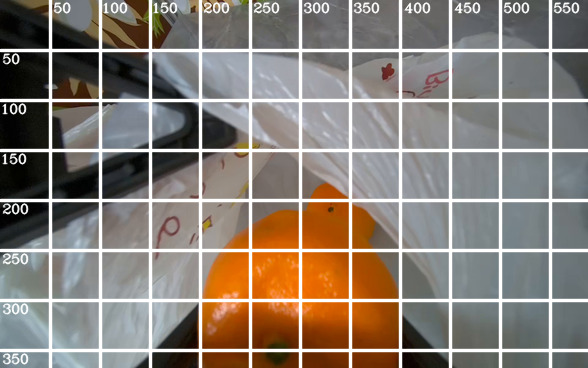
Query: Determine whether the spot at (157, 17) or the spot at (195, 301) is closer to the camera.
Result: The spot at (195, 301)
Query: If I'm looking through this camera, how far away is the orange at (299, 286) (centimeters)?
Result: 6 centimetres
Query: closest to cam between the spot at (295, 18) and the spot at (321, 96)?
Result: The spot at (321, 96)
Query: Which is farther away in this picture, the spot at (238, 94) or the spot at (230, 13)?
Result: The spot at (230, 13)
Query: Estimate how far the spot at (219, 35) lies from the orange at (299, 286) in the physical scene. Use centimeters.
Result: 59 centimetres
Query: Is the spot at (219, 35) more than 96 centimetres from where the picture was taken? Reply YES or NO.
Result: NO
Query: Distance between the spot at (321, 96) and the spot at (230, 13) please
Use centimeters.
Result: 60 centimetres
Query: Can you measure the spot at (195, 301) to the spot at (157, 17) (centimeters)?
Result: 77 centimetres
